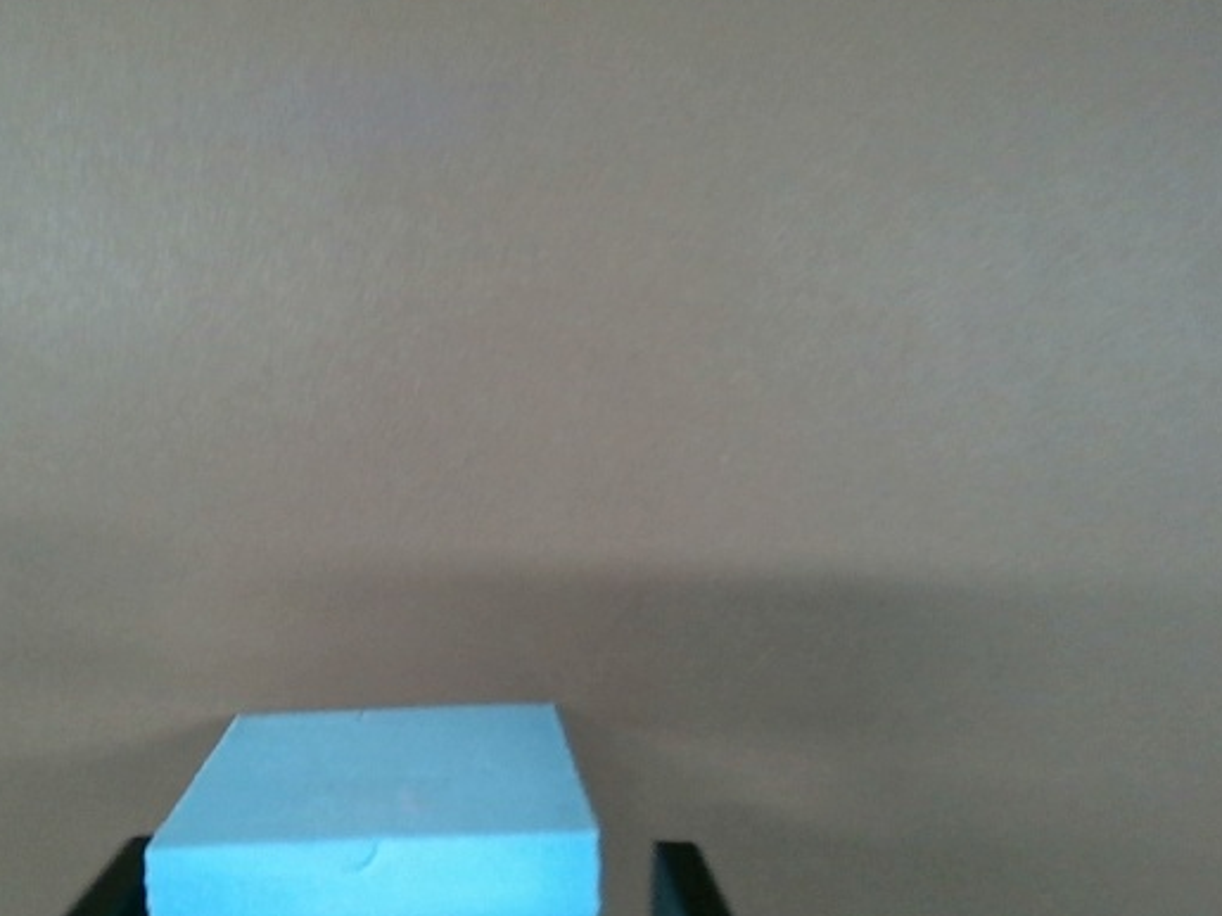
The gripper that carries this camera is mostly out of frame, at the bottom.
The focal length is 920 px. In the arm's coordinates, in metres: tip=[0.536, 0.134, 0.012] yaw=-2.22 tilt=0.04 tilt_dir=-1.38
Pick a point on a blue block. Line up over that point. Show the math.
Blue block: at (371, 914)
Where the gripper would land: (422, 871)
Gap right in the image ≈ -0.005 m
Gap up in the image ≈ 0.013 m (measured parallel to the ground, though from here the point appears below the landing spot)
Image right, in the arm's axes = (cos(yaw), sin(yaw)) = (cos(-2.22), sin(-2.22)) = (-0.605, -0.797)
Image up, in the arm's axes = (-sin(yaw), cos(yaw)) = (0.797, -0.605)
Move = gap right · image right + gap up · image up = -0.005 · (-0.605, -0.797) + 0.013 · (0.797, -0.605) = (0.013, -0.004) m
Goal = tip + move = (0.536, 0.134) + (0.013, -0.004) = (0.549, 0.130) m
Length of the move = √(0.013² + (-0.004)²) = 0.014 m
Lined up already (within 0.02 m)? 0.014 < 0.02, so yes
